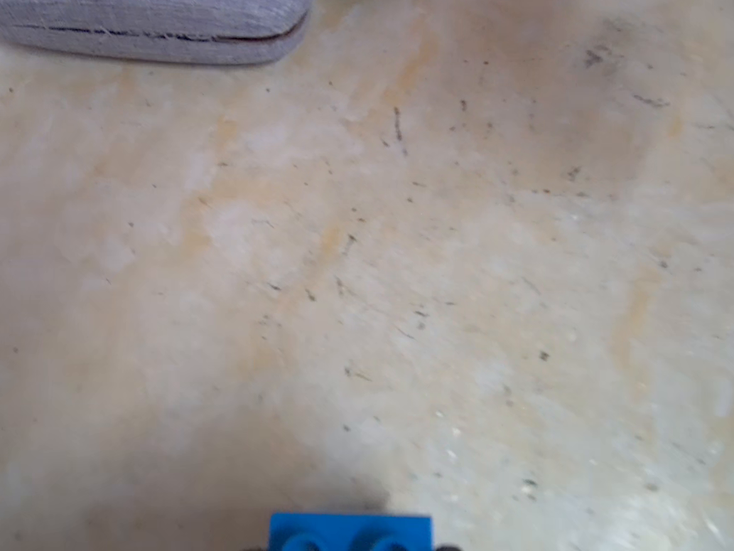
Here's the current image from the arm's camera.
**Question:** distance camera point 174,259
[1] 7.8 in [2] 55.7 in [3] 15.0 in [4] 28.9 in
**Answer:** 1

**Question:** depth of point 4,59
[1] 4.4 in [2] 18.7 in [3] 38.6 in [4] 9.0 in
**Answer:** 4

**Question:** Which is the far one, point 456,339 or point 567,8?
[1] point 456,339 [2] point 567,8
**Answer:** 2

**Question:** If you measured straight from point 4,59 to point 567,8 with a ruler, what would you get?
[1] 19.0 in [2] 11.4 in
**Answer:** 2

**Question:** Farther one, point 566,218 or point 722,64?
[1] point 566,218 [2] point 722,64
**Answer:** 2

**Question:** Please estimate how far point 456,339 lies from point 174,259.
[1] 19.3 in [2] 7.6 in [3] 4.7 in [4] 12.1 in
**Answer:** 3

